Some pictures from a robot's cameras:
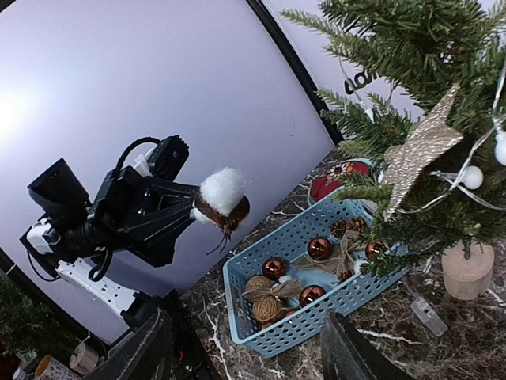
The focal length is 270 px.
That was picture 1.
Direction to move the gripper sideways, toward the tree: right.
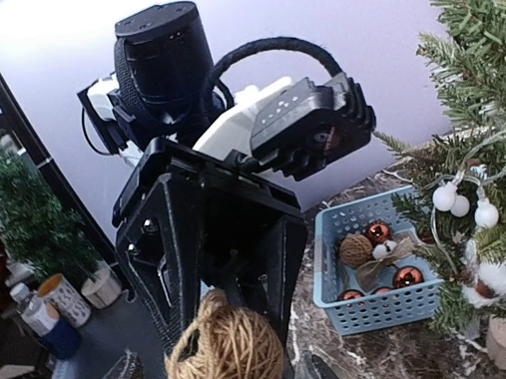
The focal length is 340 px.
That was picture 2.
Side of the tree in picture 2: right.
